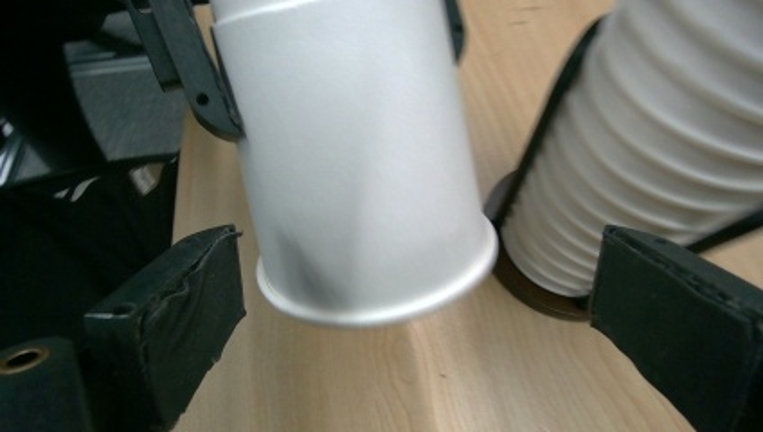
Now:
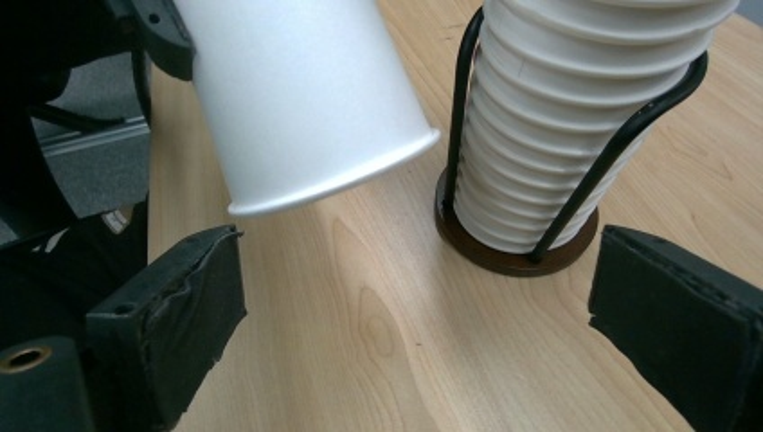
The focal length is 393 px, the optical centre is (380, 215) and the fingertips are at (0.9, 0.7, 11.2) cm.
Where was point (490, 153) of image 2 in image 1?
[561, 194]
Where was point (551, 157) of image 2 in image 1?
[636, 221]
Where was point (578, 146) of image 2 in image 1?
[676, 219]
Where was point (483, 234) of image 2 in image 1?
[529, 269]
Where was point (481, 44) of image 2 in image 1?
[588, 79]
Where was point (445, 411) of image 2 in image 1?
out of view
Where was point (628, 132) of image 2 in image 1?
[749, 223]
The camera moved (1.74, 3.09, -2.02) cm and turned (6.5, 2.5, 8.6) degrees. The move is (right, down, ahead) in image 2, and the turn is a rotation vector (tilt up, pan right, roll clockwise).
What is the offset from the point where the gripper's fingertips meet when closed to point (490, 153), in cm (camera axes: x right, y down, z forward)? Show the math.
Same point in image 1: (561, 194)
Lens distortion: small
Corrected for the turn = (561, 194) rotated by (-6.5, -2.5, -8.6) degrees = (538, 213)
Disparity in y = 213 - 153 = 60 px
Pixels from centre = 213 - 215 = -2 px
Depth = (focal length * move down - pixels from centre * move ahead) / disparity = (393 * 3.09 - (-2) * (-2.02)) / 60 = (1214.37 - 4.04) / 60 = 1210.33 / 60 = 20.2 cm
Right of the camera = (x - centre x) * depth / focal length = (490 - 380) * 20.2 / 393 = 5.7 cm
Down from the camera = (y - centre y) * depth / focal length = (153 - 215) * 20.2 / 393 = -3.2 cm
Offset = (right, down, depth) - fingertips = (5.7, -3.2, 20.2) - (0.9, 0.7, 11.2) = (4.8, -3.9, 9.0) cm
Between the fingers? no
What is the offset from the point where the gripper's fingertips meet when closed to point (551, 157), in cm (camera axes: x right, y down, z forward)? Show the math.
Same point in image 1: (636, 221)
Lens distortion: small
Corrected for the turn = (636, 221) rotated by (-6.5, -2.5, -8.6) degrees = (614, 229)
Disparity in y = 229 - 157 = 72 px
Pixels from centre = 229 - 215 = 14 px
Depth = (focal length * move down - pixels from centre * move ahead) / disparity = (393 * 3.09 - 14 * (-2.02)) / 72 = (1214.37 - (-28.28)) / 72 = 1242.65 / 72 = 17.3 cm
Right of the camera = (x - centre x) * depth / focal length = (551 - 380) * 17.3 / 393 = 7.5 cm
Down from the camera = (y - centre y) * depth / focal length = (157 - 215) * 17.3 / 393 = -2.6 cm
Offset = (right, down, depth) - fingertips = (7.5, -2.6, 17.3) - (0.9, 0.7, 11.2) = (6.6, -3.3, 6.1) cm
Between the fingers? no
